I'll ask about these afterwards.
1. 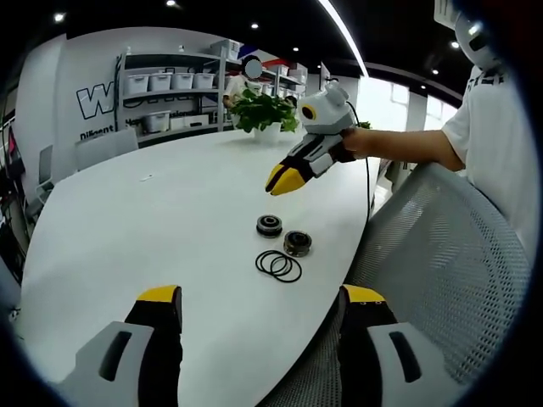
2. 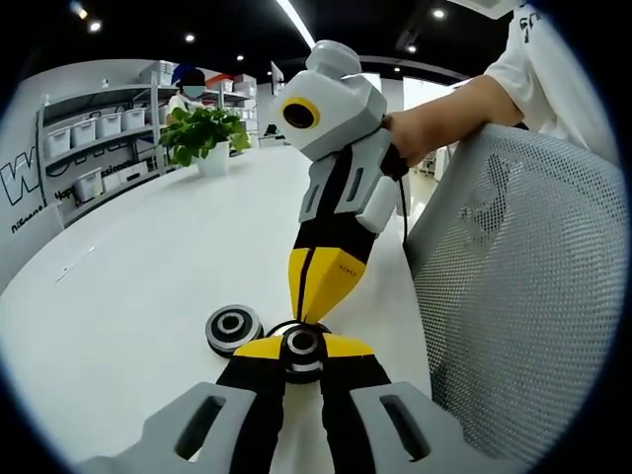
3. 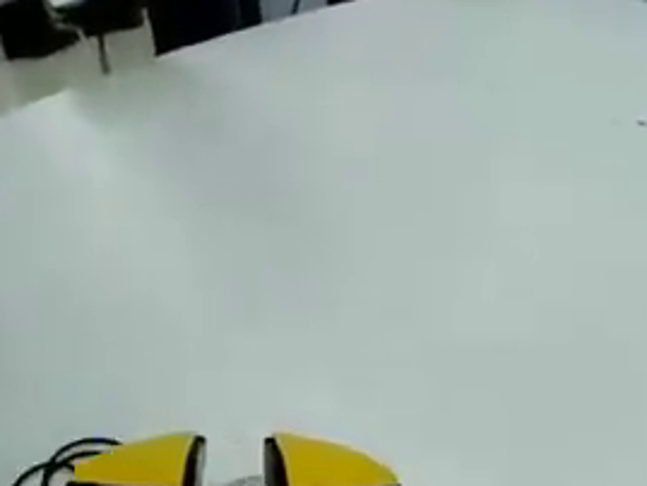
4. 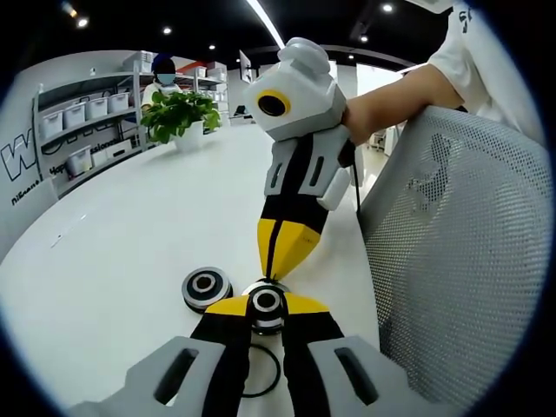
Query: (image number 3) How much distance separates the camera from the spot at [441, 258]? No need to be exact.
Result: 28 centimeters
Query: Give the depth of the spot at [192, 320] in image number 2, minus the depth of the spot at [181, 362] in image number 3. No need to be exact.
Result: -8 centimeters
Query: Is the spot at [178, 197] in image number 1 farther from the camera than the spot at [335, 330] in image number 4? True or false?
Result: true
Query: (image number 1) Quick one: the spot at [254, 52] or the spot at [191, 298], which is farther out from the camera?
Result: the spot at [254, 52]
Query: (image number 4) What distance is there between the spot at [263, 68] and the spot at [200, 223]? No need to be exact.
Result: 613 centimeters
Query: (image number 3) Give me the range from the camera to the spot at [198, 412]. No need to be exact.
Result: 21 centimeters
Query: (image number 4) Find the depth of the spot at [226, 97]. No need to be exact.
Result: 401 centimeters
